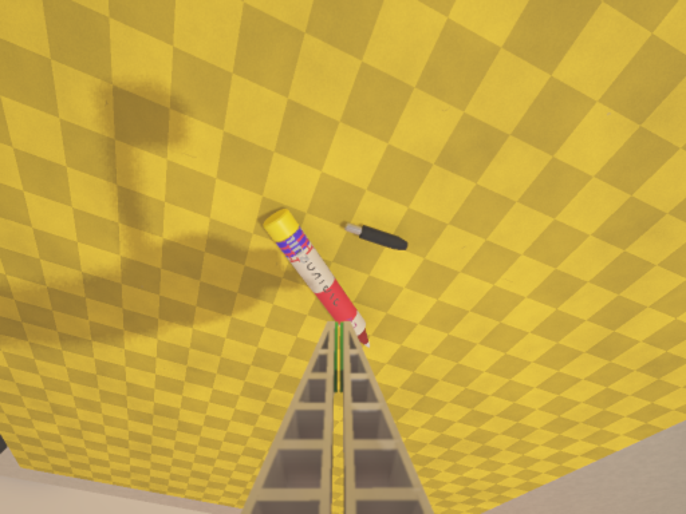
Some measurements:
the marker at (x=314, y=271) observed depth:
18.5 centimetres
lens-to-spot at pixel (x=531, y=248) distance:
18.8 centimetres
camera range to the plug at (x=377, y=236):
17.9 centimetres
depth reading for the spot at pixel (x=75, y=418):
34.6 centimetres
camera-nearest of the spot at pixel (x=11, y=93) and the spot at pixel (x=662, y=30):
the spot at pixel (x=662, y=30)
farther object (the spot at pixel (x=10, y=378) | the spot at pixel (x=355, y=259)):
the spot at pixel (x=10, y=378)
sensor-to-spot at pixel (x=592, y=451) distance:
33.5 centimetres
